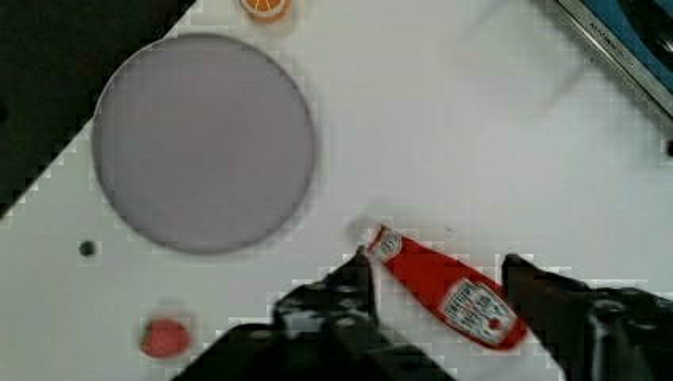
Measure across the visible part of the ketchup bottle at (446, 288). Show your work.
Physical size ≈ 19.4 cm
Opposite edges: (371, 241), (524, 336)
Apparent size = √((524 − 371)² + (336 − 241)²) = 180 px
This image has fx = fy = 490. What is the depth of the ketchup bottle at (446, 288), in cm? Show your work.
Distance = focal length × physical size ÷ apparent size = 490 × 19.4 ÷ 180 = 52.8 cm
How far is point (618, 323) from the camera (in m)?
0.12
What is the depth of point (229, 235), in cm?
54.9
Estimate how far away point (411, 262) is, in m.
0.56
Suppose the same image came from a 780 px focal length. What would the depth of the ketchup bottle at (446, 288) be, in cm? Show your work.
Distance = focal length × physical size ÷ apparent size = 780 × 19.4 ÷ 180 = 84.1 cm
